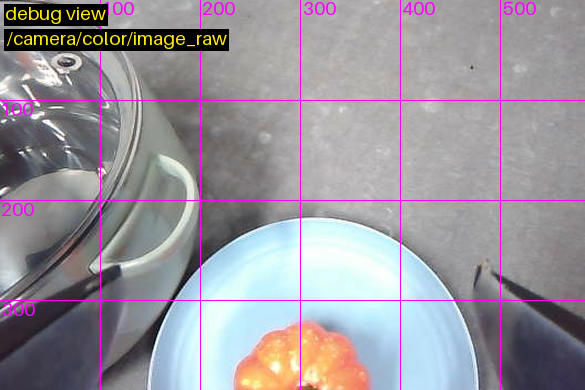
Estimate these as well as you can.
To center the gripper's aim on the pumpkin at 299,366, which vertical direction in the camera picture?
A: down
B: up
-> A: down
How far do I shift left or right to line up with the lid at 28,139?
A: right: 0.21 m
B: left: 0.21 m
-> B: left: 0.21 m
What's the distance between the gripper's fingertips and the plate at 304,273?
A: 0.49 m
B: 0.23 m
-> B: 0.23 m
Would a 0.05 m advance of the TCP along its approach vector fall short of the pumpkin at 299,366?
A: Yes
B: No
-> A: Yes
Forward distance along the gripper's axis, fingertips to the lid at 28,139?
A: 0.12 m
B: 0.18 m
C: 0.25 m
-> C: 0.25 m
